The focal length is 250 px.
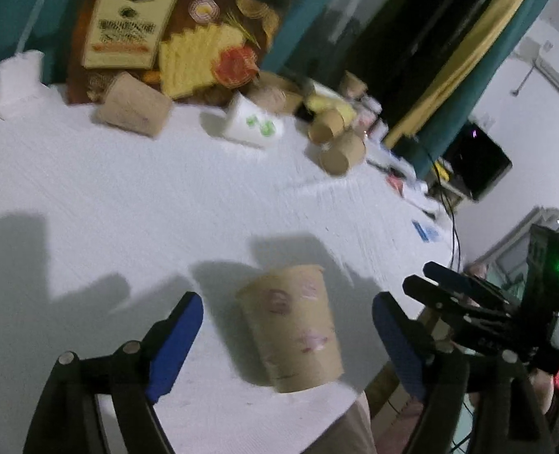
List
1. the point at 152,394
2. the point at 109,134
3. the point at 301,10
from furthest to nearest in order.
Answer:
the point at 301,10 > the point at 109,134 > the point at 152,394

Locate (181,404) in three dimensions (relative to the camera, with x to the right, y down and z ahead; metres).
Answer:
(-0.068, 0.122, 0.132)

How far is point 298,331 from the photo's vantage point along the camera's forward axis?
5.82 inches

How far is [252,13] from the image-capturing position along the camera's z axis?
29.1 centimetres

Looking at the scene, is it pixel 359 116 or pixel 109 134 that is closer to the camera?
pixel 109 134

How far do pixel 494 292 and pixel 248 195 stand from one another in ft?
0.993

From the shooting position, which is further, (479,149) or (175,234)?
(479,149)

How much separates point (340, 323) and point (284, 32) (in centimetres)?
55.1

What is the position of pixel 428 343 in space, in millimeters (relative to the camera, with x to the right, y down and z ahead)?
(53, 42, 72)

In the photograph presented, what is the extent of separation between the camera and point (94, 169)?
21.4cm

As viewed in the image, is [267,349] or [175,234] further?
[175,234]

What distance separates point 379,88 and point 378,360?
118.5 cm

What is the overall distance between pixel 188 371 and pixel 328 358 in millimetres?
99

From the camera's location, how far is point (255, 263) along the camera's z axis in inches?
9.65

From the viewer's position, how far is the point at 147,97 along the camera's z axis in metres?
0.250

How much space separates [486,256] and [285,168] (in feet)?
6.915

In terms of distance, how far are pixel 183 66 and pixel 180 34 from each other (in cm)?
5.8

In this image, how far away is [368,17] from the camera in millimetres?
906

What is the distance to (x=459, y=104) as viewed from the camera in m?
0.813

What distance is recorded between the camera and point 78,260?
15.6cm

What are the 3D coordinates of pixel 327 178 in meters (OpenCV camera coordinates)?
(0.083, -0.083, 0.424)

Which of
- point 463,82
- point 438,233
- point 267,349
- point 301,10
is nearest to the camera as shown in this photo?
point 267,349

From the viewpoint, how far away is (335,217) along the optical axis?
1.175 ft
